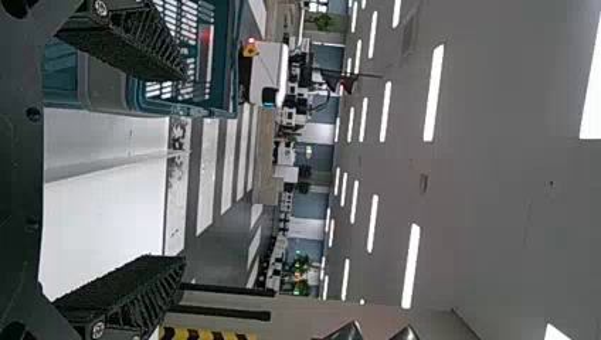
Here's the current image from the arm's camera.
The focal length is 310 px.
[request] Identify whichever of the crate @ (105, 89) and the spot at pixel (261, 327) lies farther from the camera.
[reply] the spot at pixel (261, 327)
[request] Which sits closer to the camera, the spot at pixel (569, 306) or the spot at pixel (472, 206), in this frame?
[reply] the spot at pixel (569, 306)
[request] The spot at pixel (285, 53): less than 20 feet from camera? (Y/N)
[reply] Y
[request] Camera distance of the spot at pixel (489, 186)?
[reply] 8.9 feet
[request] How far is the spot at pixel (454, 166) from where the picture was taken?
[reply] 11.1 feet
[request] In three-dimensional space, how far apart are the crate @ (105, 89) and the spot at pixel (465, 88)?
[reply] 12.3 feet
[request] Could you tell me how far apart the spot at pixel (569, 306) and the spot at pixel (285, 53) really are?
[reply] 11.1 feet
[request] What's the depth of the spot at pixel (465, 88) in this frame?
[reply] 10.9 feet
